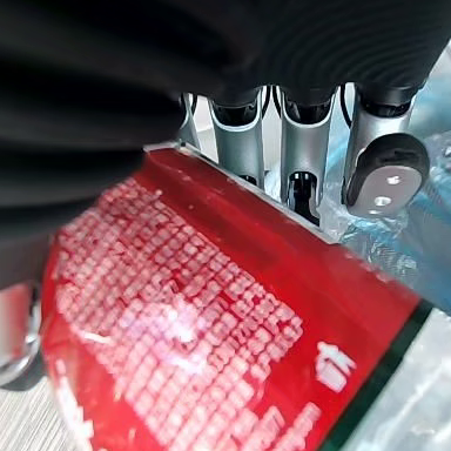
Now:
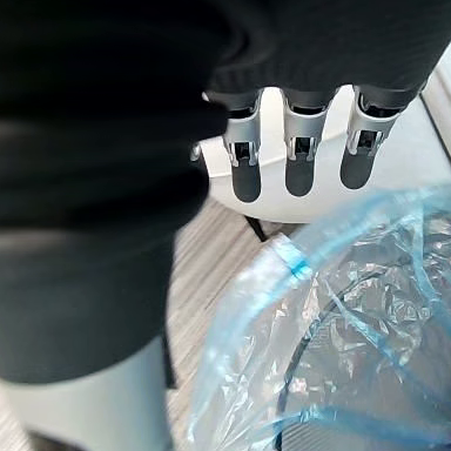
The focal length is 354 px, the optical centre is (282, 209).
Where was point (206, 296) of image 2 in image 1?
hidden
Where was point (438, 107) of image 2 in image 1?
hidden
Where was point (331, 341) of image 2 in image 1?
hidden
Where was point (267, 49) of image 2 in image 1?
on the gripper
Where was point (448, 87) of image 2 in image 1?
hidden
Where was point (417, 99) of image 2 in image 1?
hidden
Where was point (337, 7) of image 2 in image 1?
on the gripper
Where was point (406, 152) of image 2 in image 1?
hidden
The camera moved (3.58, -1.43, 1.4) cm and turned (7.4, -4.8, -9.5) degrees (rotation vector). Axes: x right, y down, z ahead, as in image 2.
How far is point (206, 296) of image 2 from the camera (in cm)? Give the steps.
Same point in image 1: hidden, so can't triangulate
Depth by eye ≈ 89.9 cm
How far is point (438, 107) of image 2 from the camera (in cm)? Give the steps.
Same point in image 1: hidden, so can't triangulate
Depth by eye ≈ 33.0 cm
